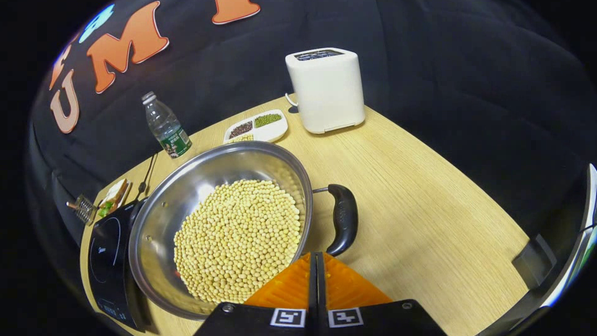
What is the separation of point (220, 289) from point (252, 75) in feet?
2.27

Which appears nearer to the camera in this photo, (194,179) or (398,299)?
(398,299)

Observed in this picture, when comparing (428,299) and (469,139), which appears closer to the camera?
(428,299)

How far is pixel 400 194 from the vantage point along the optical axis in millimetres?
226

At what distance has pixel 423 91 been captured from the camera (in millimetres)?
582

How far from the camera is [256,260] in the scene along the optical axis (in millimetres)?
197

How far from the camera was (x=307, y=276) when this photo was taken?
10.4 centimetres

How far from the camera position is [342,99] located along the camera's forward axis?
1.030 ft

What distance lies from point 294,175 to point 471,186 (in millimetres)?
245

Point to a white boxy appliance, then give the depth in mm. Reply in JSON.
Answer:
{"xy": [326, 91], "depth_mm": 303}

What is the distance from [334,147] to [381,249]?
0.21 m

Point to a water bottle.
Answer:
[165,126]

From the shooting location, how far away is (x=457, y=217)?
173 mm

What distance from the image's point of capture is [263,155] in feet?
0.90

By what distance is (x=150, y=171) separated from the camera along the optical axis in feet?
1.62

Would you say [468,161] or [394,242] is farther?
[468,161]

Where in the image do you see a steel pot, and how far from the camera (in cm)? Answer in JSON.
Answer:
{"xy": [165, 215], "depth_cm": 25.6}

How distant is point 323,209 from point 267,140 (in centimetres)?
20.7

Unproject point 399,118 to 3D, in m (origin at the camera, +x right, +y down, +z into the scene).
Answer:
(0.440, -0.249, 0.769)

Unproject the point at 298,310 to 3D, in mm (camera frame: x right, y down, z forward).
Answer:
(-2, 69, 64)

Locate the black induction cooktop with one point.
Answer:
[106,251]
